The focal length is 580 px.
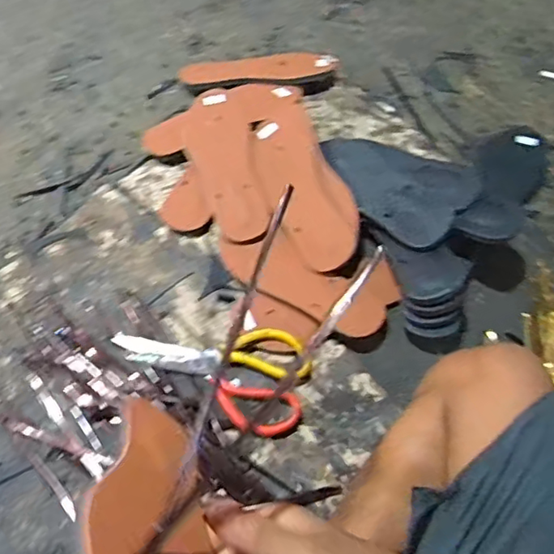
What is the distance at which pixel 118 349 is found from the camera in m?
0.706

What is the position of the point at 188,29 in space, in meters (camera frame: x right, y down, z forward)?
(-0.155, -0.432, 1.003)

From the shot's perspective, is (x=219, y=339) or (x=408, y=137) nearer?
(x=219, y=339)

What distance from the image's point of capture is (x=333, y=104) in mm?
905

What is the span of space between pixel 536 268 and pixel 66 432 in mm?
642

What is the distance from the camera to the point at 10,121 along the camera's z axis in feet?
2.906

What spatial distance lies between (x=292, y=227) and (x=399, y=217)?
141mm

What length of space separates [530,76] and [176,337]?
2.414ft

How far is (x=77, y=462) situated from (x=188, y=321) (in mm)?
209

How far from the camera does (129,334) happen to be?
719 millimetres

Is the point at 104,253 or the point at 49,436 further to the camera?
the point at 104,253

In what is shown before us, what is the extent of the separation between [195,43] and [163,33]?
0.067m

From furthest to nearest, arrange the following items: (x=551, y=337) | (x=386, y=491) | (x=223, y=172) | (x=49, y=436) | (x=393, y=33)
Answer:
(x=393, y=33) > (x=223, y=172) > (x=551, y=337) > (x=49, y=436) > (x=386, y=491)

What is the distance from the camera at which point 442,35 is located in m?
1.054

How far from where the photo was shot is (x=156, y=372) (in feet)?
2.279

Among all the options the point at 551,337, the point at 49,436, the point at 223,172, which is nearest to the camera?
the point at 49,436

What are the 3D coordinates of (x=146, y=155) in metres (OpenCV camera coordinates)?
(-0.192, -0.177, 0.843)

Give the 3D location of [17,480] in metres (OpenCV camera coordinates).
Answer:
(-0.287, 0.226, 0.637)

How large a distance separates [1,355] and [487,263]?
658 mm

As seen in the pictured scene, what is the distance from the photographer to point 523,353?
55.6cm

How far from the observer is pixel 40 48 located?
0.963 metres

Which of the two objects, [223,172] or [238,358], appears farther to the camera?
[223,172]

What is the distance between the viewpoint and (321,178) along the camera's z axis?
30.18 inches
